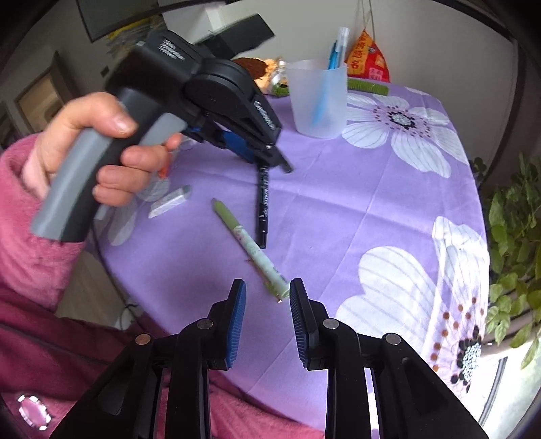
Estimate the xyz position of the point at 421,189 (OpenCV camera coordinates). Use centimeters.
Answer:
(15.7, -4.2, 16.9)

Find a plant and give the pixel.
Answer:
[514, 243]

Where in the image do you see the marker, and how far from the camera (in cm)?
(263, 203), 19.4 cm

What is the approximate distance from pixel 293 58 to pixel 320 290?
2.512ft

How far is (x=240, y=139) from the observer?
0.202m

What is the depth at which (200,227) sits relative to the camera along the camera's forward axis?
0.656 feet

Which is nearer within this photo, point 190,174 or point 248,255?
point 248,255

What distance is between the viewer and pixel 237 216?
0.197 meters

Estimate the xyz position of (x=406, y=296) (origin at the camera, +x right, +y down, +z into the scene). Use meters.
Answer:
(0.101, 0.048, 0.122)

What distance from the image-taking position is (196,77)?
8.1 centimetres

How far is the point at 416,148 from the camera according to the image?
20.6 cm

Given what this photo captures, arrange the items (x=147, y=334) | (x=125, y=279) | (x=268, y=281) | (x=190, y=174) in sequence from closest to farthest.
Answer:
(x=147, y=334) < (x=268, y=281) < (x=125, y=279) < (x=190, y=174)

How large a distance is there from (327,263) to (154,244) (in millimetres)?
176

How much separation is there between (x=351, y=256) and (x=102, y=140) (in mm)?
186

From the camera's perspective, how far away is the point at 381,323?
0.118 m

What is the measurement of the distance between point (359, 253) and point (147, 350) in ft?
0.494

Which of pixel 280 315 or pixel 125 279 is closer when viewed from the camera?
pixel 280 315

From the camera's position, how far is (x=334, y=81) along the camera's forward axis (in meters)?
0.176

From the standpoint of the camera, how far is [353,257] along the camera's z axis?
15.0 cm

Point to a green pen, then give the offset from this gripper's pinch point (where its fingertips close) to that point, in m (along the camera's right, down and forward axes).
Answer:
[250, 243], offset (-0.016, -0.026, 0.044)
